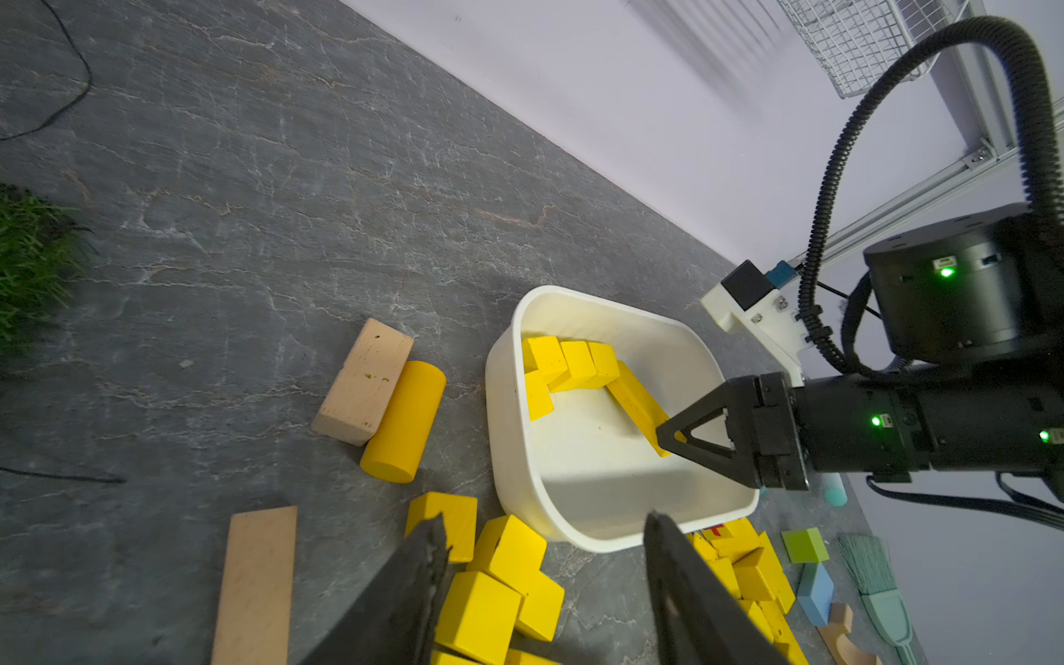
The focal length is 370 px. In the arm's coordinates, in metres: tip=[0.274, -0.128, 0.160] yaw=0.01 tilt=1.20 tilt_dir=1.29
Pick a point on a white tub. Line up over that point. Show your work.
White tub: at (582, 476)
Where the gripper would land: (367, 581)
Offset right in the image ≈ 0.147 m
Offset up in the image ≈ 0.072 m
Image right, in the arm's axes = (cos(yaw), sin(yaw)) = (cos(0.01), sin(0.01)) = (1.000, 0.010)
Image up, in the arm's axes = (-sin(yaw), cos(yaw)) = (-0.010, 1.000)
Move = offset right × image right + offset up × image up = 0.147 × (1.000, 0.010) + 0.072 × (-0.010, 1.000) = (0.146, 0.073) m
Goal = tip + move = (0.274, -0.128) + (0.146, 0.073) = (0.420, -0.055) m
Distance to move = √(0.146² + 0.073²) = 0.163 m
Already lined up (within 0.02 m)? 0.163 ≥ 0.02, so no
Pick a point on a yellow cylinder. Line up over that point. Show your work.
Yellow cylinder: at (393, 451)
Where the gripper would land: (367, 581)
Offset right in the image ≈ -0.008 m (measured parallel to the ground, though from here the point appears right of the landing spot)
Offset up in the image ≈ 0.053 m
Image right, in the arm's axes = (cos(yaw), sin(yaw)) = (cos(0.01), sin(0.01)) = (1.000, 0.010)
Image up, in the arm's axes = (-sin(yaw), cos(yaw)) = (-0.010, 1.000)
Move = offset right × image right + offset up × image up = -0.008 × (1.000, 0.010) + 0.053 × (-0.010, 1.000) = (-0.009, 0.053) m
Goal = tip + move = (0.274, -0.128) + (-0.009, 0.053) = (0.265, -0.075) m
Distance to move = √((-0.009)² + 0.053²) = 0.054 m
Already lined up (within 0.02 m)? 0.054 ≥ 0.02, so no
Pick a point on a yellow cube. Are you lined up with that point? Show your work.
Yellow cube: at (456, 506)
Where the gripper would land: (367, 581)
Offset right in the image ≈ 0.030 m
Offset up in the image ≈ 0.032 m
Image right, in the arm's axes = (cos(yaw), sin(yaw)) = (cos(0.01), sin(0.01)) = (1.000, 0.010)
Image up, in the arm's axes = (-sin(yaw), cos(yaw)) = (-0.010, 1.000)
Move = offset right × image right + offset up × image up = 0.030 × (1.000, 0.010) + 0.032 × (-0.010, 1.000) = (0.030, 0.032) m
Goal = tip + move = (0.274, -0.128) + (0.030, 0.032) = (0.304, -0.096) m
Distance to move = √(0.030² + 0.032²) = 0.044 m
Lined up (within 0.02 m)? 0.044 ≥ 0.02, so no
